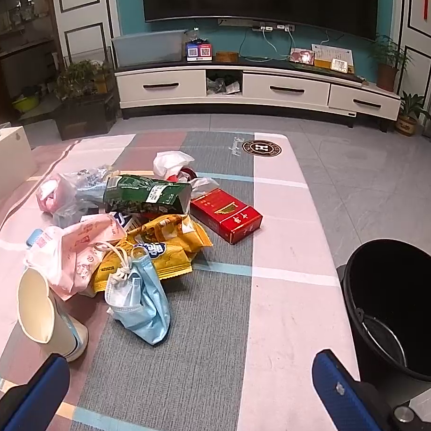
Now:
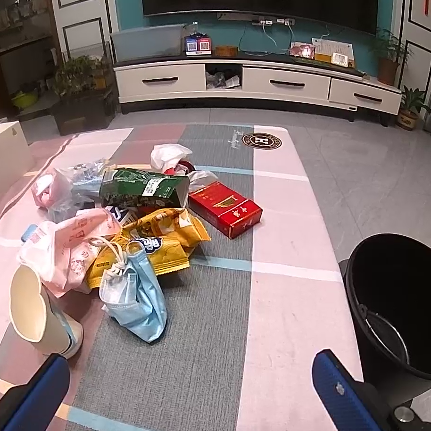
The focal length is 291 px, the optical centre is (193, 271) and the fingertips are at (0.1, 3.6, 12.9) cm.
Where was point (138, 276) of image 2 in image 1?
[143, 280]
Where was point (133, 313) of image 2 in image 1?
[137, 316]
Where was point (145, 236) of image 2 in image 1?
[149, 241]
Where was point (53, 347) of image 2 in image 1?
[59, 348]
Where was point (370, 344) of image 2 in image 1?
[367, 347]
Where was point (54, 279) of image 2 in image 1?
[61, 283]
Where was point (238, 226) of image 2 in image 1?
[239, 232]
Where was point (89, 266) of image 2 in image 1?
[94, 270]
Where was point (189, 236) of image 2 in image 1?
[192, 242]
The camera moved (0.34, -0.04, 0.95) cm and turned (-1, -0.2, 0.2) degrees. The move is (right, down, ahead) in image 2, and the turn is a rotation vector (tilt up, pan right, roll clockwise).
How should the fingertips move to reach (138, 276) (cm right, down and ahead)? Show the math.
In image 1: (143, 280)
Lens distortion: small
Corrected for the turn = (143, 280) rotated by (1, 0.2, -0.2) degrees = (144, 275)
Disparity in x = 144 - 138 = 6 px, too small to triangulate
Depth by eye ≈ 27.7 cm
Right of the camera = (x - centre x) × depth / focal length = (138 - 193) × 27.7 / 291 = -5.2 cm
Down from the camera = (y - centre y) × depth / focal length = (276 - 271) × 27.7 / 291 = 0.5 cm
Offset = (right, down, depth) - fingertips = (-5.2, 0.5, 27.7) - (0.1, 3.6, 12.9) = (-5.3, -3.1, 14.8) cm
If I closed now, would that point be between the fingertips? no
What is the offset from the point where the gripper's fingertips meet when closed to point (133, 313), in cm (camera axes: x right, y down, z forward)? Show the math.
In image 1: (137, 316)
Lens distortion: small
Corrected for the turn = (137, 316) rotated by (1, 0.2, -0.2) degrees = (138, 311)
Disparity in x = 138 - 133 = 5 px, too small to triangulate
Depth by eye ≈ 25.8 cm
Right of the camera ≈ -5.5 cm
Down from the camera ≈ 3.8 cm
Offset = (right, down, depth) - fingertips = (-5.5, 3.8, 25.8) - (0.1, 3.6, 12.9) = (-5.6, 0.2, 12.9) cm
If I closed now, would that point be between the fingertips? no
